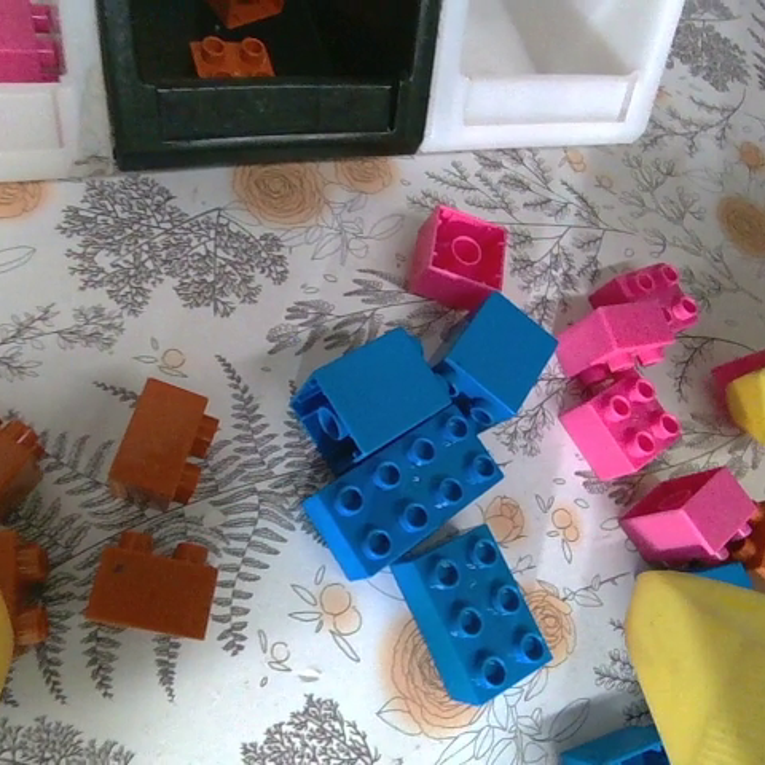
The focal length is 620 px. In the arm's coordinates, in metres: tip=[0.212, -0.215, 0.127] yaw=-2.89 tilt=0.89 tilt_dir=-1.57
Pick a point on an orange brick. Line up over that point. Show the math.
Orange brick: at (215, 56)
Spot straight below the gripper: (211, 629)
Gap right in the picture ≈ -0.013 m
Gap up in the picture ≈ 0.206 m
Picture right, in the arm's axes = (cos(yaw), sin(yaw)) = (cos(-2.89), sin(-2.89)) = (-0.969, -0.249)
Picture up, in the arm's axes = (-sin(yaw), cos(yaw)) = (0.249, -0.969)
Move = gap right · picture right + gap up · picture up = -0.013 · (-0.969, -0.249) + 0.206 · (0.249, -0.969) = (0.064, -0.196) m
Target = tip + move = (0.212, -0.215) + (0.064, -0.196) = (0.276, -0.411) m
Distance to move = √(0.064² + (-0.196)²) = 0.206 m
Lined up before moving (within 0.02 m)? 0.206 ≥ 0.02, so no
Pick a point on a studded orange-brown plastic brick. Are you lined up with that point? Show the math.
Studded orange-brown plastic brick: at (169, 431)
Spot straight below the gripper: (211, 629)
Gap right in the picture ≈ -0.019 m
Gap up in the picture ≈ 0.052 m
Picture right, in the arm's axes = (cos(yaw), sin(yaw)) = (cos(-2.89), sin(-2.89)) = (-0.969, -0.249)
Picture up, in the arm's axes = (-sin(yaw), cos(yaw)) = (0.249, -0.969)
Move = gap right · picture right + gap up · picture up = -0.019 · (-0.969, -0.249) + 0.052 · (0.249, -0.969) = (0.031, -0.046) m
Target = tip + move = (0.212, -0.215) + (0.031, -0.046) = (0.243, -0.261) m
Distance to move = √(0.031² + (-0.046)²) = 0.055 m
Lined up (within 0.02 m)? 0.055 ≥ 0.02, so no
